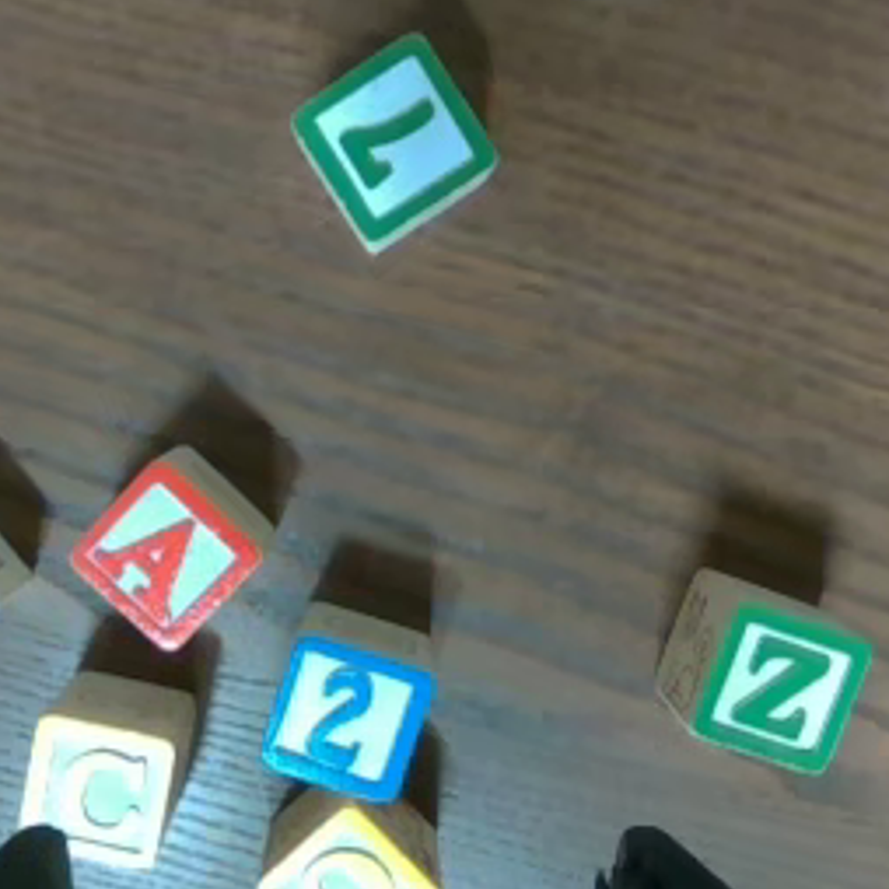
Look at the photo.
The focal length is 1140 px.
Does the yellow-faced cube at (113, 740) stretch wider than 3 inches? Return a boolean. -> False
